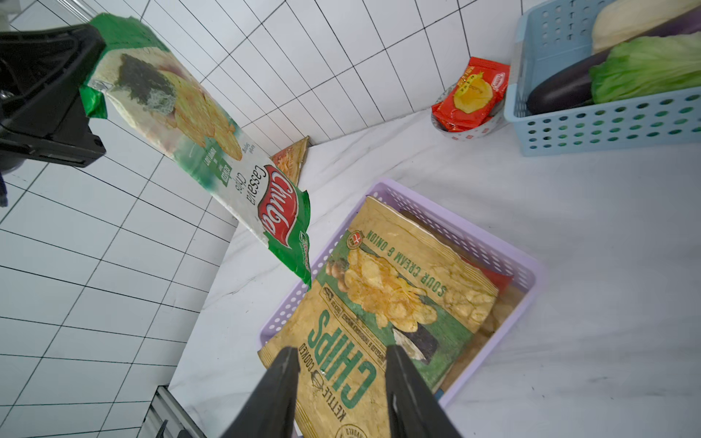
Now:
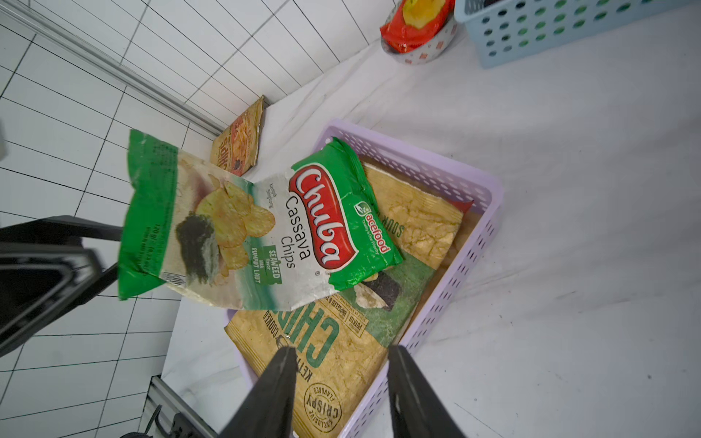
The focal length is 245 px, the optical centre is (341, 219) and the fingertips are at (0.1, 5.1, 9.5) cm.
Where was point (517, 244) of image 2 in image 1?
[549, 321]
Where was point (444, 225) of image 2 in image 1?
[483, 294]
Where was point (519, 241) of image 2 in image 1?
[551, 319]
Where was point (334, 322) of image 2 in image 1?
[372, 367]
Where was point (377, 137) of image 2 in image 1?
[424, 201]
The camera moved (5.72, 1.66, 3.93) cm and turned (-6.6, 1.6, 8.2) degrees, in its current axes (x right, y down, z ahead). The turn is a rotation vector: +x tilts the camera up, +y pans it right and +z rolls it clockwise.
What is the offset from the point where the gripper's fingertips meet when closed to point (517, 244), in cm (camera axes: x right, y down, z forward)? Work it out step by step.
In image 1: (549, 321)
Lens distortion: small
With the camera's turn undone = (549, 321) rotated by (6.6, -1.6, -8.2) degrees = (541, 259)
Parallax in x = 541 − 517 = 24 px
Pixels from centre = 541 − 341 = 200 px
Depth = (focal length × move right − pixels from centre × move ahead) / parallax = (245 × 5.72 − 200 × 3.93) / 24 = (1401.4 − 786) / 24 = 615.4 / 24 = 25.6 cm
Right of the camera ≈ 18.5 cm
Down from the camera ≈ 2.5 cm
Offset = (right, down, depth) − fingertips = (18.5, 2.5, 25.6) − (0.1, 5.1, 9.5) = (18.4, -2.6, 16.1) cm
If I closed now, would that point be between the fingertips? no
